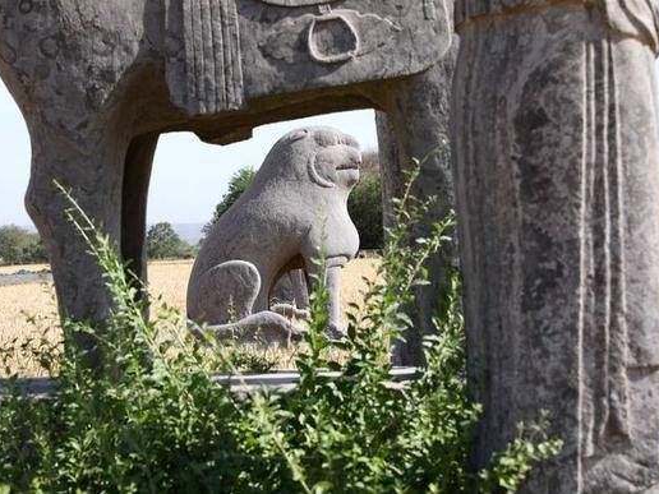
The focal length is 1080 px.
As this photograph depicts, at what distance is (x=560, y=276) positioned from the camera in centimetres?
235

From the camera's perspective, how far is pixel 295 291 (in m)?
9.07

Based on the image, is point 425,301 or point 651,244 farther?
point 425,301

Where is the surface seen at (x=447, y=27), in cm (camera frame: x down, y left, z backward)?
(-73, -39, -358)

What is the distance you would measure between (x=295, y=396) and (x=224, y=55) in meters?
1.37

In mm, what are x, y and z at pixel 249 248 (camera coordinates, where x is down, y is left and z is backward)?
(9, 574, -7758)

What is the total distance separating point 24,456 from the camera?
265cm

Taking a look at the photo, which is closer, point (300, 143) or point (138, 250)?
point (138, 250)

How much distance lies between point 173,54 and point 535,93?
1535 millimetres

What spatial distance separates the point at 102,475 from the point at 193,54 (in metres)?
1.52

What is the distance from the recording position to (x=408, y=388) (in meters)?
2.82

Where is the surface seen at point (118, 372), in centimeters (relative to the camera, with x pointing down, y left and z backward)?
(42, 71, -361)

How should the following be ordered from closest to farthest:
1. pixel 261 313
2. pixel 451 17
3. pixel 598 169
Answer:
pixel 598 169 < pixel 451 17 < pixel 261 313

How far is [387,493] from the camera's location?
2.37 meters

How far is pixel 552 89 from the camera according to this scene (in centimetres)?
236

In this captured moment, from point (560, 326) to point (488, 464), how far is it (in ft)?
1.22

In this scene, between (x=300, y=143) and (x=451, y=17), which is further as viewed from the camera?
(x=300, y=143)

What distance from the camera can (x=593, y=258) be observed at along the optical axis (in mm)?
2352

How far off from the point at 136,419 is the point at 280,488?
1.42ft

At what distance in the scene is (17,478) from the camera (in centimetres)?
259

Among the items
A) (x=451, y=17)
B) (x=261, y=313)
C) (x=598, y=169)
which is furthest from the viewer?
(x=261, y=313)

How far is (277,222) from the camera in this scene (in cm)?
778

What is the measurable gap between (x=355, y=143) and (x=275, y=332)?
6.27ft
